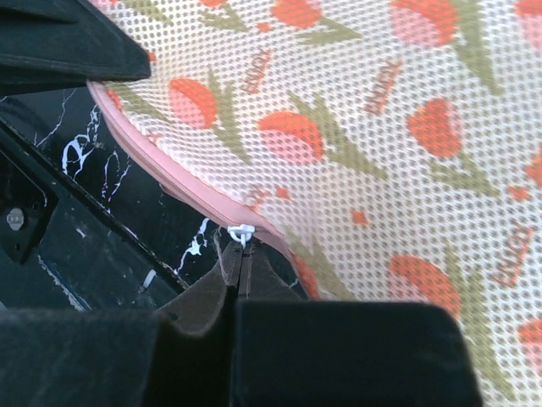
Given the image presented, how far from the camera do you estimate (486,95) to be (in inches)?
5.48

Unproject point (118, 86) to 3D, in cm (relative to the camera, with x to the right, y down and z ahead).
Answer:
(-6.8, -5.2, 16.2)

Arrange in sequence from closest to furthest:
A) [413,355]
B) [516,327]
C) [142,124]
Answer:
[413,355]
[516,327]
[142,124]

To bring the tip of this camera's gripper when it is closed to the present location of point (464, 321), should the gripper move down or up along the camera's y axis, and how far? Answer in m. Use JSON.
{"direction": "down", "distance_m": 0.023}

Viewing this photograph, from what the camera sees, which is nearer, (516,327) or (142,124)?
(516,327)

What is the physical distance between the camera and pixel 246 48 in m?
0.17

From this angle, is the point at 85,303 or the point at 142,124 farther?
the point at 85,303

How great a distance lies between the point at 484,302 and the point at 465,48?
9.6cm

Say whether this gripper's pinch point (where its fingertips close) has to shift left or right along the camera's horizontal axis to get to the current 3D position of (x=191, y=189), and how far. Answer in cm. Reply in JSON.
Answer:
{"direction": "left", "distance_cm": 2.1}

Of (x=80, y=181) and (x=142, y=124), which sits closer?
(x=142, y=124)

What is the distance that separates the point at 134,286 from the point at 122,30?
169 millimetres

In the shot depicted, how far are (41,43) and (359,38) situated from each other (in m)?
0.13

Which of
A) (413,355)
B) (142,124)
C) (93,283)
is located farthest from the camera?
(93,283)

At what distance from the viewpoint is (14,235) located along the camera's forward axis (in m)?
0.31

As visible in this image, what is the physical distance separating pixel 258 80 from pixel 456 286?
11.4 centimetres

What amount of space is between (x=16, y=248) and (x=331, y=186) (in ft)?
0.96

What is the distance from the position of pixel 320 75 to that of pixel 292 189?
0.05 m

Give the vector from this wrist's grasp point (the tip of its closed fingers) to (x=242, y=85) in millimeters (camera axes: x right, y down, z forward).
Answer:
(-2, -71, 14)

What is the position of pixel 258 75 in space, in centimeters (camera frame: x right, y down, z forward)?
(-0.6, -5.6, 16.2)

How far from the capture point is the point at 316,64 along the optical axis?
0.16 meters

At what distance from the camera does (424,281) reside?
0.435 ft

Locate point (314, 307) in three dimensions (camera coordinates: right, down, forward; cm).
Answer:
(0.4, 1.0, 3.4)

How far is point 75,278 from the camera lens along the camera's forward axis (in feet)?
0.93

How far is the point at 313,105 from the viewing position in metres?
0.15

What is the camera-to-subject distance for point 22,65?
14.1 cm

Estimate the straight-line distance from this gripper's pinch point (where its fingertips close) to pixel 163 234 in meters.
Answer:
0.12

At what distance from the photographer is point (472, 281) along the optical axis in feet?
0.43
